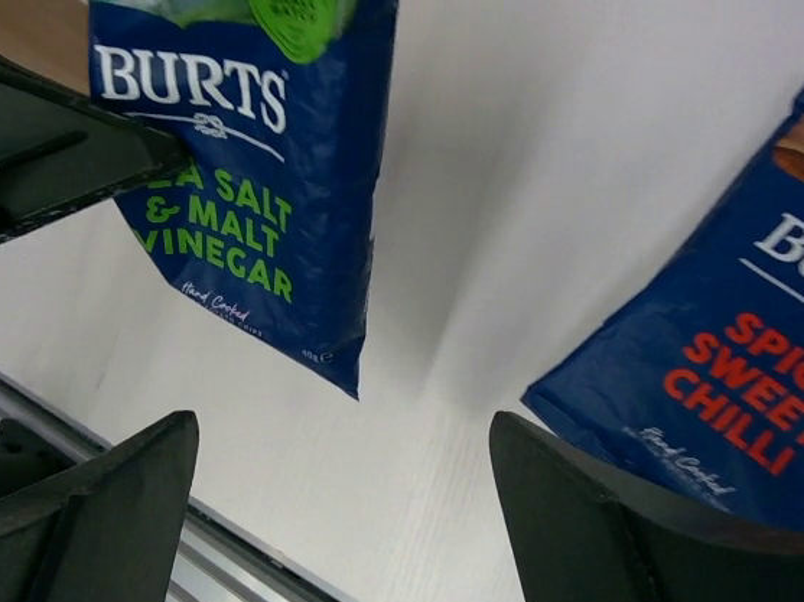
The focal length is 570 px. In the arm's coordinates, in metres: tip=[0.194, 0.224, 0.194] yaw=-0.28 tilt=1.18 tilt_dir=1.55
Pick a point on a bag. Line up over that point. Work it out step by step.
Bag: at (273, 87)
Spot straight below the gripper: (528, 454)
Offset right in the picture: about -0.019 m
Offset up in the picture: about 0.106 m
Picture right, in the arm's axes = (cos(yaw), sin(yaw)) = (cos(-0.28), sin(-0.28)) = (0.961, -0.276)
Picture up, in the arm's axes = (-sin(yaw), cos(yaw)) = (0.276, 0.961)
Move = offset right * picture right + offset up * picture up = -0.019 * (0.961, -0.276) + 0.106 * (0.276, 0.961) = (0.011, 0.107) m
Goal = tip + move = (0.194, 0.224) + (0.011, 0.107) = (0.205, 0.331) m
Length of the move = sqrt(0.011^2 + 0.107^2) = 0.108 m
Lined up already (within 0.02 m)? 0.108 >= 0.02, so no
